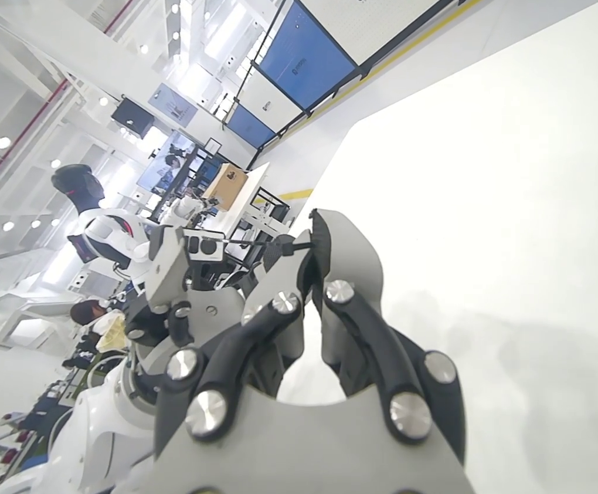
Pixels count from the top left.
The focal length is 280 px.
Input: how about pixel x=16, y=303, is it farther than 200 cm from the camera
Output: Yep.
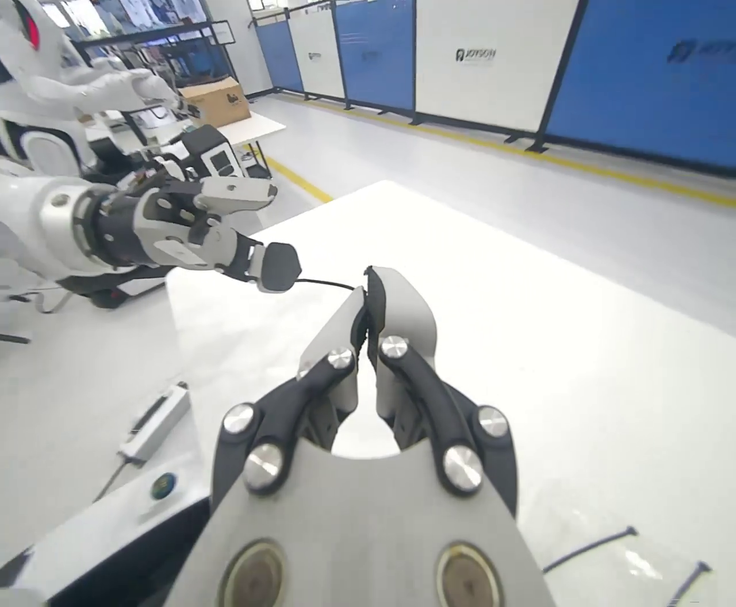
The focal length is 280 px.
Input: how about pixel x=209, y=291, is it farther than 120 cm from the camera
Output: Nope.
